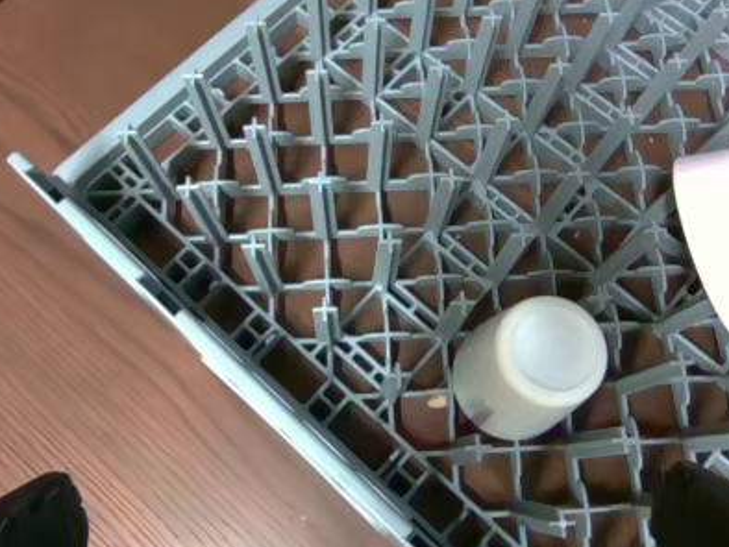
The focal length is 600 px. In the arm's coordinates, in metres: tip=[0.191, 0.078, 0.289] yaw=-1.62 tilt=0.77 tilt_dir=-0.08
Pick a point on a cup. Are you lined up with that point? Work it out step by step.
Cup: at (531, 366)
Going straight down, the gripper lands at: (345, 489)
Gap right in the image ≈ 0.090 m
Gap up in the image ≈ 0.059 m
Image right, in the arm's axes = (cos(yaw), sin(yaw)) = (cos(-1.62), sin(-1.62)) = (-0.049, -0.999)
Image up, in the arm's axes = (-sin(yaw), cos(yaw)) = (0.999, -0.049)
Move = gap right * image right + gap up * image up = 0.090 * (-0.049, -0.999) + 0.059 * (0.999, -0.049) = (0.055, -0.093) m
Goal = tip + move = (0.191, 0.078) + (0.055, -0.093) = (0.246, -0.015) m
Distance to move = sqrt(0.055^2 + (-0.093)^2) = 0.108 m
Lined up (within 0.02 m)? 0.108 >= 0.02, so no
